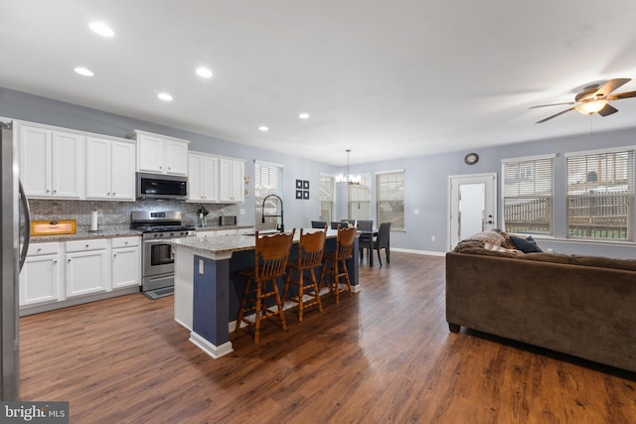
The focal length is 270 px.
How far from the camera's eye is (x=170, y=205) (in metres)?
4.65

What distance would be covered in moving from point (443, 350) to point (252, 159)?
16.6 feet

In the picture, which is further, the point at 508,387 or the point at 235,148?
the point at 235,148

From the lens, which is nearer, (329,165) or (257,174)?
(257,174)

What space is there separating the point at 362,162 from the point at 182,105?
535cm

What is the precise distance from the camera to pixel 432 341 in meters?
2.51

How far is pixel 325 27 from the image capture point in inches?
83.9

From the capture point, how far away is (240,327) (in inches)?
109

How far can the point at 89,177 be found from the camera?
3.59 metres

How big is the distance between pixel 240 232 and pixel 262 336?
286 centimetres

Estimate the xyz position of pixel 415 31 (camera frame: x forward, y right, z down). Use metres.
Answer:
(2.16, 0.78, -1.44)

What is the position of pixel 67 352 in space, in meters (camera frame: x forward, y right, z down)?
(2.30, -2.12, 1.18)

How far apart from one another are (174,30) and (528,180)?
6.74 metres

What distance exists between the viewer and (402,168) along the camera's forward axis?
24.5 feet

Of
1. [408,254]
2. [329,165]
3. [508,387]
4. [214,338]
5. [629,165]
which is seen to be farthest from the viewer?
[329,165]

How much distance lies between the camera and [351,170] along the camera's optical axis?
8.49m

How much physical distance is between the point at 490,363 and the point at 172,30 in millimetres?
3645

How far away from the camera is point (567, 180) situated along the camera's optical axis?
538 cm

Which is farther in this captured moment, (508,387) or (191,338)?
(191,338)

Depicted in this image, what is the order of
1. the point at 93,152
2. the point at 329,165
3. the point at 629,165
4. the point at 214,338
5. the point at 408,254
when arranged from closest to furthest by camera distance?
the point at 214,338
the point at 93,152
the point at 629,165
the point at 408,254
the point at 329,165

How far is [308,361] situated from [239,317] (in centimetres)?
85

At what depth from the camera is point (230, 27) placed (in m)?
2.13

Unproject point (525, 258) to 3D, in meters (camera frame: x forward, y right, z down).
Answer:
(2.35, 1.79, 0.40)
